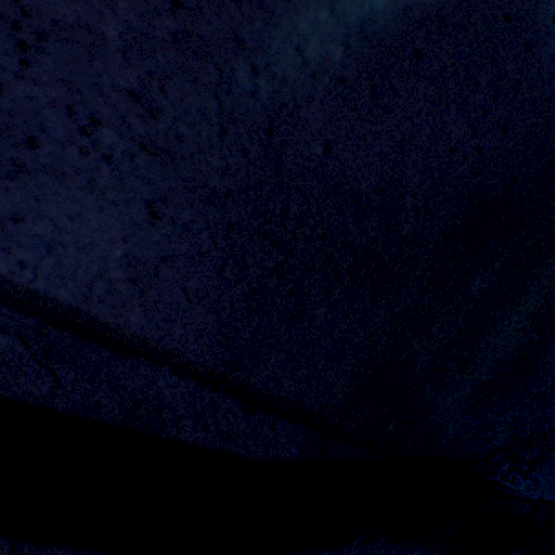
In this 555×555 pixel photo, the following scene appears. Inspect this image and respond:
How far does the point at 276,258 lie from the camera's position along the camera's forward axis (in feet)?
1.93

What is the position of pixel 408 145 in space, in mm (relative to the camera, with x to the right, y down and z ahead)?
(133, -134, 574)

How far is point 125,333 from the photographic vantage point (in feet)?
1.88

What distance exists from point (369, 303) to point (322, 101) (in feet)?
0.72

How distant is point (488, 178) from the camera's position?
0.61 meters

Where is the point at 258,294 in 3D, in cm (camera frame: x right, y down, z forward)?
(-2, 2, 60)

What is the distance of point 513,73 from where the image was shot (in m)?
0.56

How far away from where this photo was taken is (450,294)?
0.68 meters

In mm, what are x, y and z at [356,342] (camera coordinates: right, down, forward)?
(91, 72, 648)

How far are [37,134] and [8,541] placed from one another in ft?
1.25

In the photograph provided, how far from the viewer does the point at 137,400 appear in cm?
59

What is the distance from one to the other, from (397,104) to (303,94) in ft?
0.31

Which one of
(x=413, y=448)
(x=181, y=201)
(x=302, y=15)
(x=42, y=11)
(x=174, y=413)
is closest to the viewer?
(x=42, y=11)

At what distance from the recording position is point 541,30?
0.55 meters

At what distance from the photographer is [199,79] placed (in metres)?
0.52

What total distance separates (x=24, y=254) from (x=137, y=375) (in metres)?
0.15

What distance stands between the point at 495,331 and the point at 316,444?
0.91 ft

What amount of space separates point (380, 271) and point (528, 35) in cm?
28

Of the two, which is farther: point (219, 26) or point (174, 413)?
point (174, 413)

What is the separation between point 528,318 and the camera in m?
0.76

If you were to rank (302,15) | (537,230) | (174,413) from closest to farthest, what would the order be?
(302,15), (174,413), (537,230)

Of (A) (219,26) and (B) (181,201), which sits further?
(B) (181,201)

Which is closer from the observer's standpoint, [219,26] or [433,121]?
[219,26]
